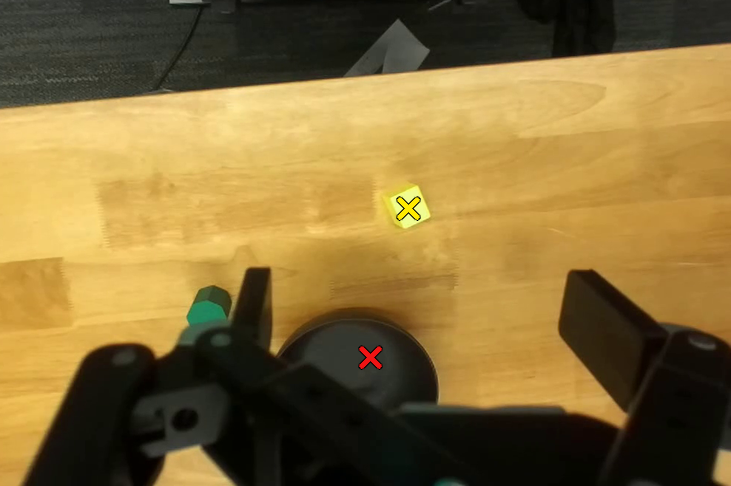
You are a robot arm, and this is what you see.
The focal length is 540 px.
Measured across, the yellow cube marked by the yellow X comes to 0.037 m.
